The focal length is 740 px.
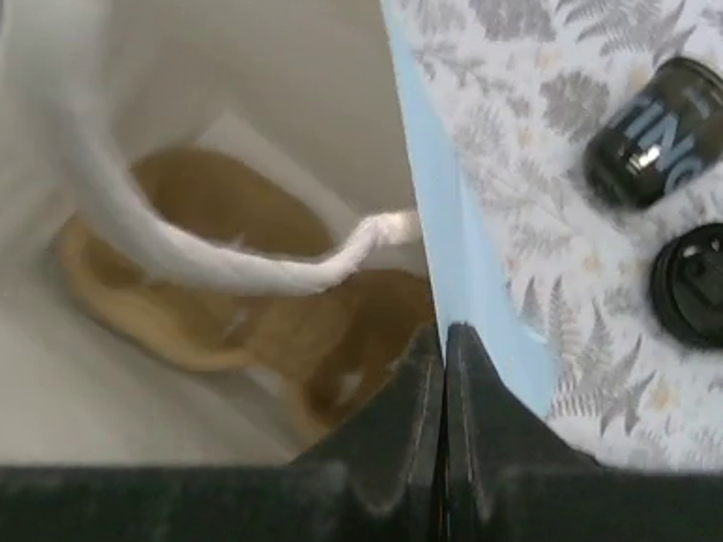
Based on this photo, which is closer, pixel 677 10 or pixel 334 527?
pixel 334 527

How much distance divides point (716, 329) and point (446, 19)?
31.4cm

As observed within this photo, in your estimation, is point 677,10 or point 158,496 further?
point 677,10

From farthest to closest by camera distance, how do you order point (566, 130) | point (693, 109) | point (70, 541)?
point (566, 130)
point (693, 109)
point (70, 541)

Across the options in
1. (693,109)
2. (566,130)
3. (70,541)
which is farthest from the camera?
(566,130)

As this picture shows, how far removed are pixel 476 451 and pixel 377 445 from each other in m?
0.012

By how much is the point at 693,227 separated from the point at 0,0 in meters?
0.461

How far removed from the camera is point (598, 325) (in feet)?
1.699

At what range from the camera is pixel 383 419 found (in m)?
0.094

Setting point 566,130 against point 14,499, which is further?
point 566,130

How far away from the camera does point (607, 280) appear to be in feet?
1.727

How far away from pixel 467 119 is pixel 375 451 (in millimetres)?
498

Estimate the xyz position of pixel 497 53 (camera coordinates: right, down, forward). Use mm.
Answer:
(108, -173, 572)

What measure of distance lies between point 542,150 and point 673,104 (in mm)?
106

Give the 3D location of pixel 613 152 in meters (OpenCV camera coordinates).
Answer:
(0.176, -0.083, 0.497)

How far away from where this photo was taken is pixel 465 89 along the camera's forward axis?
56.3 cm

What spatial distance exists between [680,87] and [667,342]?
183 millimetres

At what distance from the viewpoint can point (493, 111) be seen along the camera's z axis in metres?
0.559

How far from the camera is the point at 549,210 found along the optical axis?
539 millimetres

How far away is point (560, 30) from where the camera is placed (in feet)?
1.900

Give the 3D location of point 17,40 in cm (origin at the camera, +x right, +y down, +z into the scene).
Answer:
(-6.1, -4.1, 13.7)

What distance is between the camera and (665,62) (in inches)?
19.90

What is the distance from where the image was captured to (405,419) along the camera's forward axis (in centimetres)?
9.4
